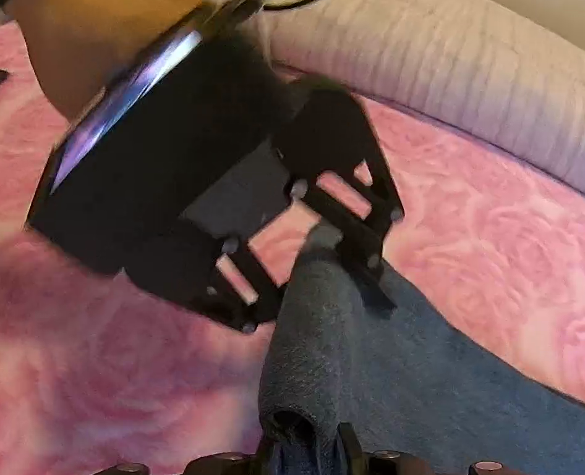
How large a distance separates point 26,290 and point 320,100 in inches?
7.88

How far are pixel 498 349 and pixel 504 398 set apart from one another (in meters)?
0.040

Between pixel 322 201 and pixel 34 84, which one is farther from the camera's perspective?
pixel 34 84

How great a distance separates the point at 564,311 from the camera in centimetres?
30.3

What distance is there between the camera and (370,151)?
0.209 meters

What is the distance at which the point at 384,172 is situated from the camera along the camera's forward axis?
0.218 meters

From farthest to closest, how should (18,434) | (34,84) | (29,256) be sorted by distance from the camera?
1. (34,84)
2. (29,256)
3. (18,434)

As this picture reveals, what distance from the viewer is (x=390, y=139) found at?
1.399ft

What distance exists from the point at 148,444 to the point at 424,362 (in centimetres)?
14.9

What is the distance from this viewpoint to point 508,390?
0.235 metres

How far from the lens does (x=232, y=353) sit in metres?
0.238

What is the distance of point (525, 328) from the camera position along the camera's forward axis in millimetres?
282

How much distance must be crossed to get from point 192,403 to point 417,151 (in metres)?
0.313

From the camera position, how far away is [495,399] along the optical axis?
22.9cm

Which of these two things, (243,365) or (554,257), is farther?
(554,257)

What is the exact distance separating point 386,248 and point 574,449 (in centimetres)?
18.0

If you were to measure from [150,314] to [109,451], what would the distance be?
82 mm

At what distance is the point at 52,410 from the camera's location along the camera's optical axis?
0.649 ft

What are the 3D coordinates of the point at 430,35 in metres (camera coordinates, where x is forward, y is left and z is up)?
(0.472, -0.150, 0.235)

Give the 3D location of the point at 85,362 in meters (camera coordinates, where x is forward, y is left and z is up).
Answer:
(0.220, 0.111, -0.062)

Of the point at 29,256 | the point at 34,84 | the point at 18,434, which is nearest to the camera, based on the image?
the point at 18,434

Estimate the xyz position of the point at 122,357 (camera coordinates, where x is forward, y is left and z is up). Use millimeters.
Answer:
(226, 90, -61)

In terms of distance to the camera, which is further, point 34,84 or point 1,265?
point 34,84
